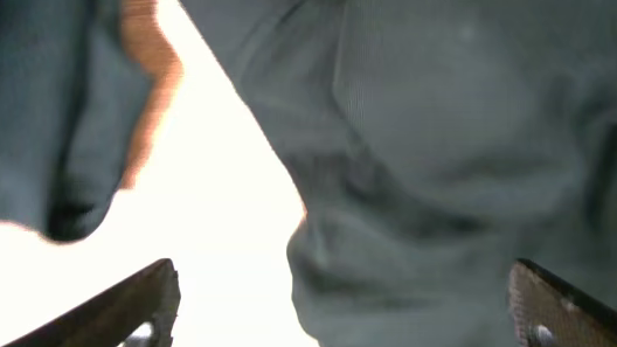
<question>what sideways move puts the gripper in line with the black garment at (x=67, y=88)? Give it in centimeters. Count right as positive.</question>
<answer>-12.5</answer>
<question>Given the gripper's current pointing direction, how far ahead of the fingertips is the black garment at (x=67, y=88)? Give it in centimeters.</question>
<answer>9.2</answer>
